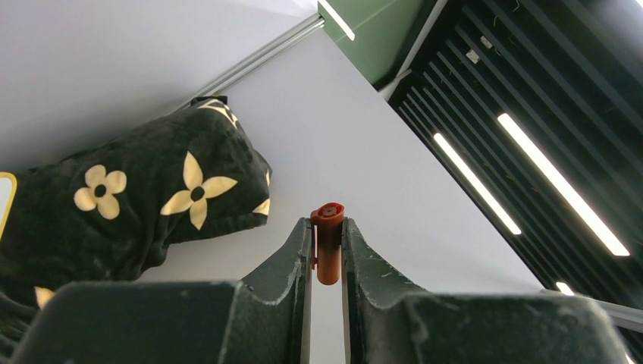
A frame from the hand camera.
range the red-brown marker cap @ (327, 243) to the spot at (352, 126) - 83 cm.
range the spot at (243, 171) to the spot at (526, 275) - 82 cm.
range the spot at (424, 80) to the spot at (233, 266) - 253 cm.
